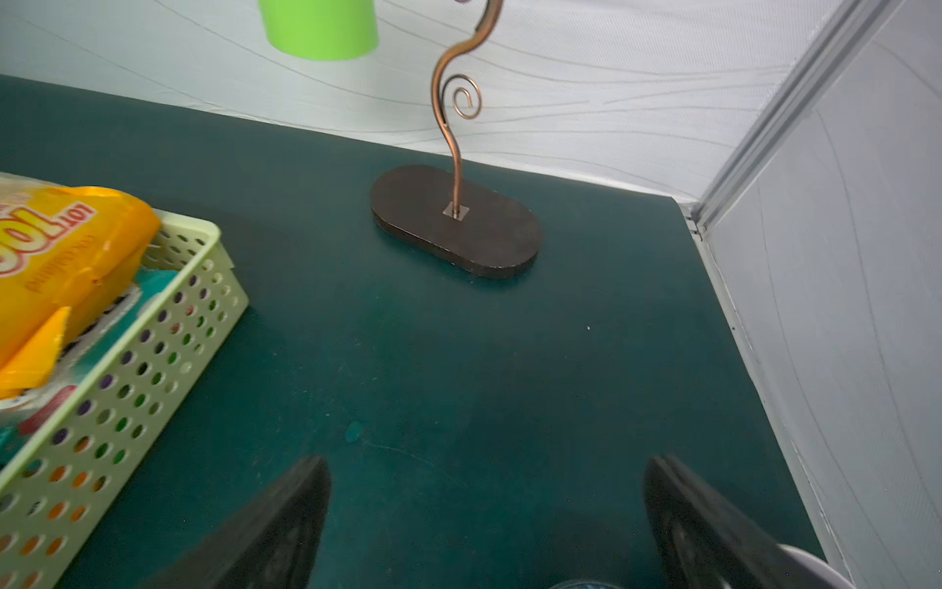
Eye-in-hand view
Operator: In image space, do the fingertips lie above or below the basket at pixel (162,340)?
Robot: Below
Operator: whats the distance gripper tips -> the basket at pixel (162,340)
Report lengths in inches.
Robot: 10.3 inches
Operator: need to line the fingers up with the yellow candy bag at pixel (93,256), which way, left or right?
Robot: Left
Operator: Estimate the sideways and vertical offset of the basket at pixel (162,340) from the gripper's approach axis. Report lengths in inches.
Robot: 8.9 inches to the left, then 1.8 inches down
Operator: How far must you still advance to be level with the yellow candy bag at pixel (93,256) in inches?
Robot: 5.3 inches
